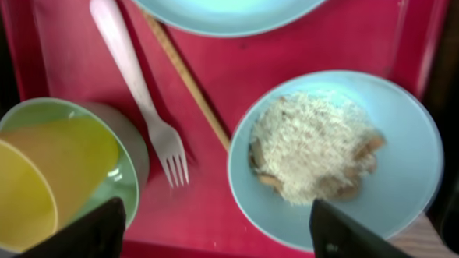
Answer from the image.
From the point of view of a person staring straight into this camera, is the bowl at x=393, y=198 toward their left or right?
Left

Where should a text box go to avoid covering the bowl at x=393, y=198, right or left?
Left

